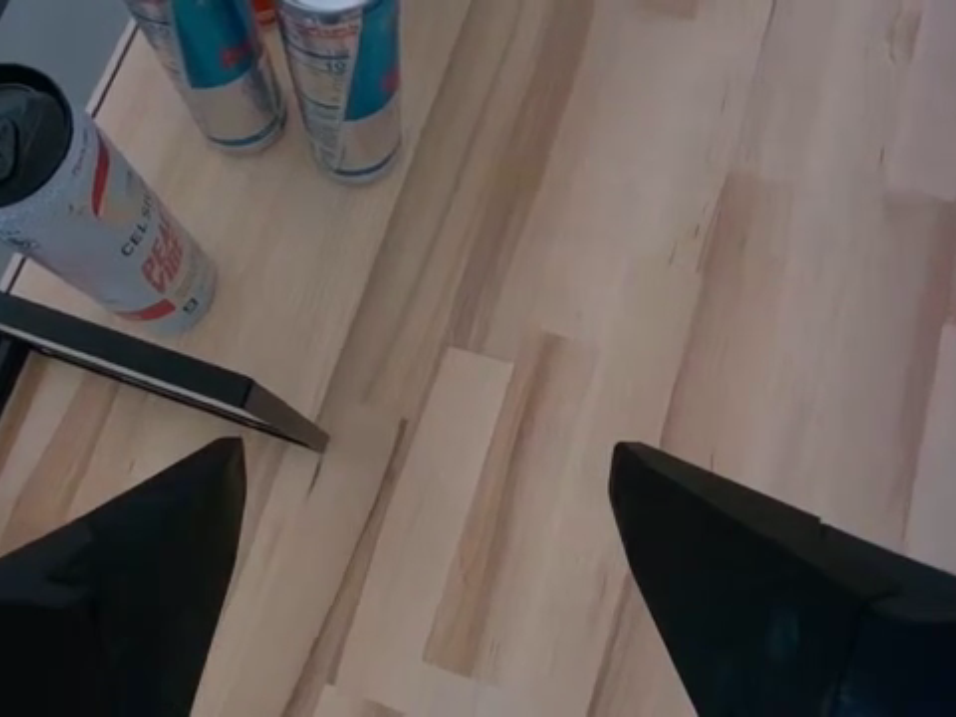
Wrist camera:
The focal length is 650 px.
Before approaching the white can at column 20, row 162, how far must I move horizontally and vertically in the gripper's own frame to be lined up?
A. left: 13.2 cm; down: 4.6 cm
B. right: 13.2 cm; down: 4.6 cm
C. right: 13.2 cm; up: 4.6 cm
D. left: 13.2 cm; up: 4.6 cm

D

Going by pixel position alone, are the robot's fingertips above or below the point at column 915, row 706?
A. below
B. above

B

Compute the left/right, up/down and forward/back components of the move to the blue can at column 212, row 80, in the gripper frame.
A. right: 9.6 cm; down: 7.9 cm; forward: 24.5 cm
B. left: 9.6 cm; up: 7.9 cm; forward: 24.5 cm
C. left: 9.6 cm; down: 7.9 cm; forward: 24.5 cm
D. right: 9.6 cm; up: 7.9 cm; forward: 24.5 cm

B

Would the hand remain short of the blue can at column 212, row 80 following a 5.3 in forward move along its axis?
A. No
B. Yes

B

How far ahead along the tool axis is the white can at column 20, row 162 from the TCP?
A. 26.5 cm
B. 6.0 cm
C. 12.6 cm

C

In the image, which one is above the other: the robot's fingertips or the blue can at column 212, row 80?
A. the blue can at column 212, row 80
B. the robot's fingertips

A

